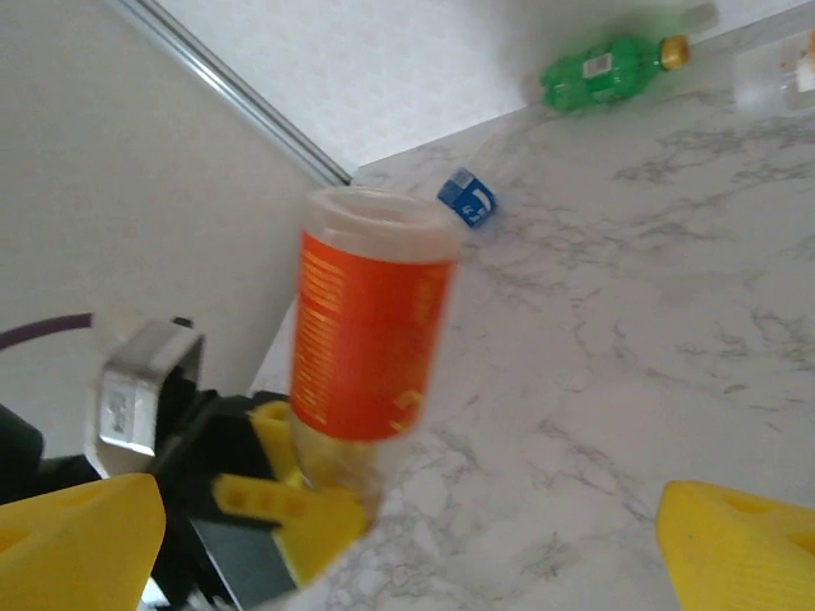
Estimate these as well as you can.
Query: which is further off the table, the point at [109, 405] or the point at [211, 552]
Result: The point at [109, 405]
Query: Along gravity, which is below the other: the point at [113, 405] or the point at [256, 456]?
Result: The point at [256, 456]
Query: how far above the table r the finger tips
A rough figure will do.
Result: Approximately 12 inches
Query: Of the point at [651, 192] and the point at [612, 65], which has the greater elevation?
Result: The point at [612, 65]
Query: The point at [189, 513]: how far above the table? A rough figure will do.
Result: Approximately 11 inches
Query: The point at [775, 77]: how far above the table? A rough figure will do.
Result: Approximately 2 inches
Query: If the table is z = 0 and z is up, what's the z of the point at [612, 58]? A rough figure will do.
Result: Approximately 2 inches
